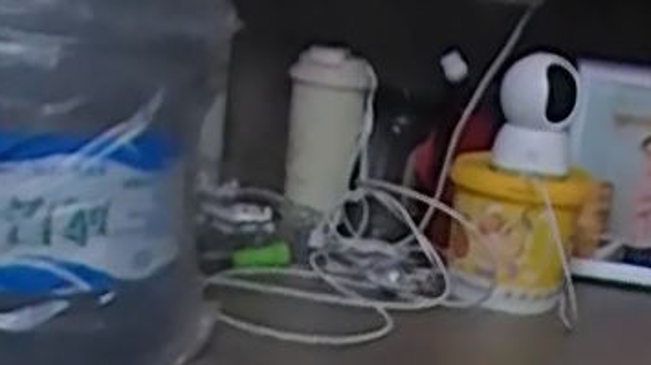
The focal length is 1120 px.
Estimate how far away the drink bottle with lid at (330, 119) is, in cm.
120.1
